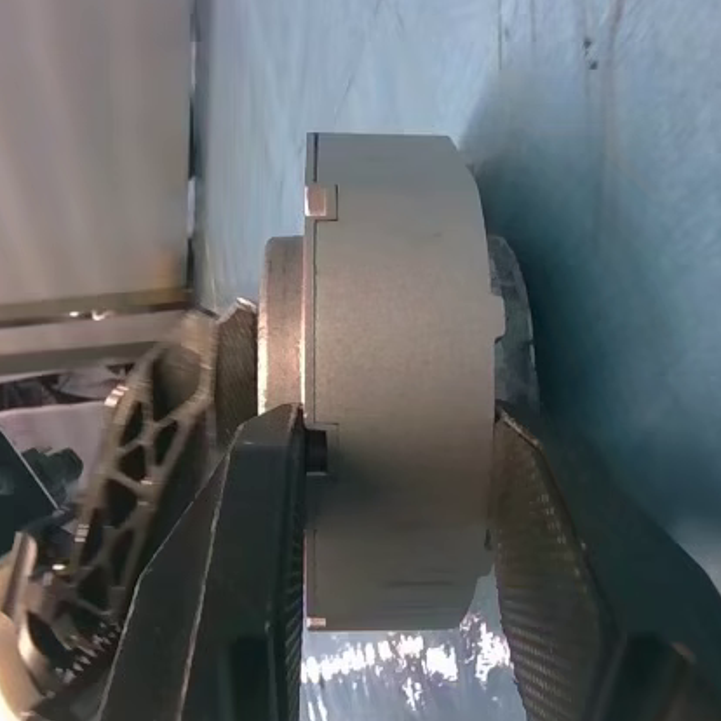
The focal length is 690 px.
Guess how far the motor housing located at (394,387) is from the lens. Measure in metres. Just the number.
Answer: 0.088
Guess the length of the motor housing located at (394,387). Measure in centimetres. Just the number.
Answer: 7.7
